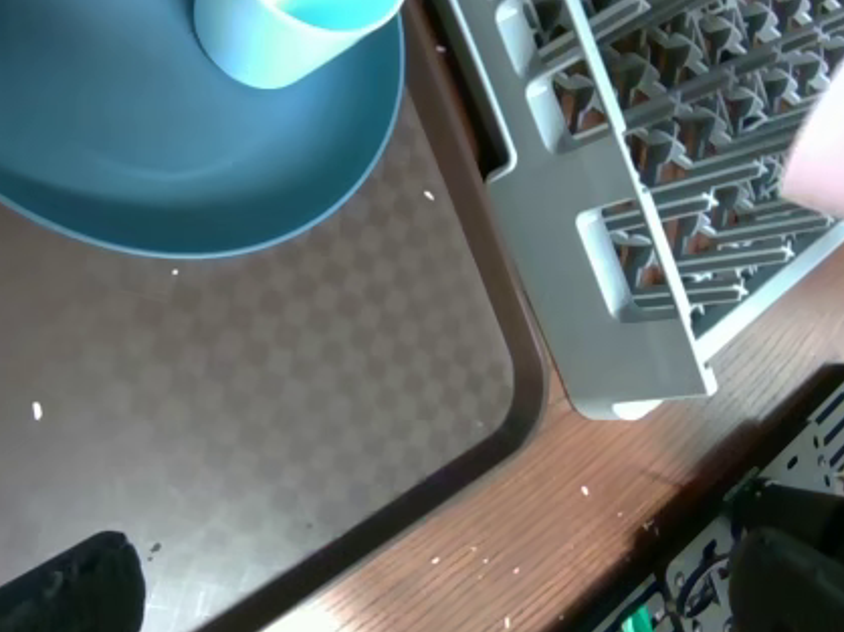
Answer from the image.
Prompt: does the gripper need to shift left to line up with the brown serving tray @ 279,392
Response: yes

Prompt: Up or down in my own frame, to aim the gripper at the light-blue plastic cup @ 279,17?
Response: up

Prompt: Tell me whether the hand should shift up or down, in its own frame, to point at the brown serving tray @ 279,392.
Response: down

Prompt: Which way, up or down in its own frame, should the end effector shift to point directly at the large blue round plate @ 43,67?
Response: up

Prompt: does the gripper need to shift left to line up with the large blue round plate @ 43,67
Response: yes

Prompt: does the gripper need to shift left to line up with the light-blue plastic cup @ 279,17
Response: yes

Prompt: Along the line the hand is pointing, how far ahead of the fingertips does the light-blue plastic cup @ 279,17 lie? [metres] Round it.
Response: about 0.18m

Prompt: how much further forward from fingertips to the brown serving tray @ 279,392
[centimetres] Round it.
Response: about 20cm

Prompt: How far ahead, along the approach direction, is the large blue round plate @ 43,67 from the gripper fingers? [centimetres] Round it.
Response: about 21cm

